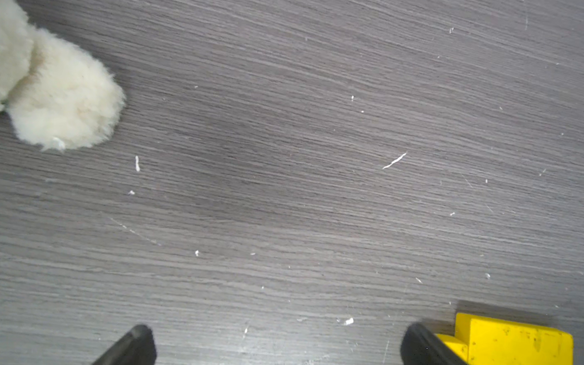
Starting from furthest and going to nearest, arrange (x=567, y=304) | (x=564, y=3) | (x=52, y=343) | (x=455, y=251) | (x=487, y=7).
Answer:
(x=564, y=3)
(x=487, y=7)
(x=567, y=304)
(x=455, y=251)
(x=52, y=343)

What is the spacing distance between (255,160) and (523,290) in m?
0.236

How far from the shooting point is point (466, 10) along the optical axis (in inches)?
10.30

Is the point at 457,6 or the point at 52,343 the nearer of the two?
the point at 52,343

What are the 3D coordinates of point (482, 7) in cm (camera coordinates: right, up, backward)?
(17.1, 14.8, -26.7)

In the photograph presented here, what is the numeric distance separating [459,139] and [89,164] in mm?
278

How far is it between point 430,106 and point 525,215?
117 mm

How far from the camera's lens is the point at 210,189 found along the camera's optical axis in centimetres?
18.6

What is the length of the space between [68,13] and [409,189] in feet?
0.884

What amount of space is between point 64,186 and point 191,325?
11.5 cm

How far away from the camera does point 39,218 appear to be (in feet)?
0.517

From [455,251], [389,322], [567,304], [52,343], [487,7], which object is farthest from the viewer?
[487,7]

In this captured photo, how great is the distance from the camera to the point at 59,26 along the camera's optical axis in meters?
0.174

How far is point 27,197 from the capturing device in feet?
0.516

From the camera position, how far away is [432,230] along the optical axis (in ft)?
0.736

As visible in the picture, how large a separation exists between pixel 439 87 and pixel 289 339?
0.725 ft

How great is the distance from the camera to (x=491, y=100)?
0.837ft

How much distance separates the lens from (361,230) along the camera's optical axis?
210mm

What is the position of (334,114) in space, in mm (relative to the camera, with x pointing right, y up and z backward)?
(31, 48, -216)

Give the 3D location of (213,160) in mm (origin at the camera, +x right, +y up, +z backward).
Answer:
(-55, 14, -189)

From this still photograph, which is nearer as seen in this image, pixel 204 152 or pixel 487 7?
pixel 204 152

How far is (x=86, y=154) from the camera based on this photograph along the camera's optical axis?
169 millimetres

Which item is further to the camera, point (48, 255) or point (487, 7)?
point (487, 7)
